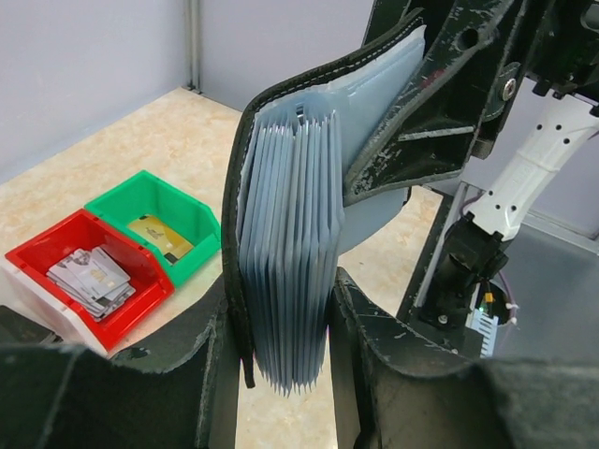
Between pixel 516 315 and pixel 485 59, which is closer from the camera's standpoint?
pixel 485 59

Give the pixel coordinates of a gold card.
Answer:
(160, 238)

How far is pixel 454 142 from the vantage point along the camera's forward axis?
192mm

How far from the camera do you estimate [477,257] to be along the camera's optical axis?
0.578 meters

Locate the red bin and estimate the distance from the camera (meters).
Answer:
(39, 258), 0.545 meters

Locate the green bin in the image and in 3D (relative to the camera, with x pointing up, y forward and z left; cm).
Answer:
(154, 200), at (4.0, 67.4, 24.5)

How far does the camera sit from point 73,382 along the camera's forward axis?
32 mm

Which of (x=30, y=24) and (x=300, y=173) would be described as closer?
(x=300, y=173)

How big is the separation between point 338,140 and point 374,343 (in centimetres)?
6.3

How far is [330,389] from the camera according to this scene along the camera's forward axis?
533mm

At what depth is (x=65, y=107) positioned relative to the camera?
0.768m

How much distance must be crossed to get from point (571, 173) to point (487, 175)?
0.490 ft

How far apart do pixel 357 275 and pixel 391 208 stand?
0.491 m

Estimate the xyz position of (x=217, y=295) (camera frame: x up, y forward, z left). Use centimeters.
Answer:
(-2.0, 11.3, 2.3)

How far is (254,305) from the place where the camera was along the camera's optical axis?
11.1 centimetres

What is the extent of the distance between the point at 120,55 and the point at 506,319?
89.3 cm

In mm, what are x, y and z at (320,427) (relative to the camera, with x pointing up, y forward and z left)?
(-250, 498, -25)

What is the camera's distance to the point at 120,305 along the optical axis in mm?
561

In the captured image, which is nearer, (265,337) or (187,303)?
(265,337)

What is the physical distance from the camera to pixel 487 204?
0.564 meters

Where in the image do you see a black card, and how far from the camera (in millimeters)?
(1, 326), 495 millimeters
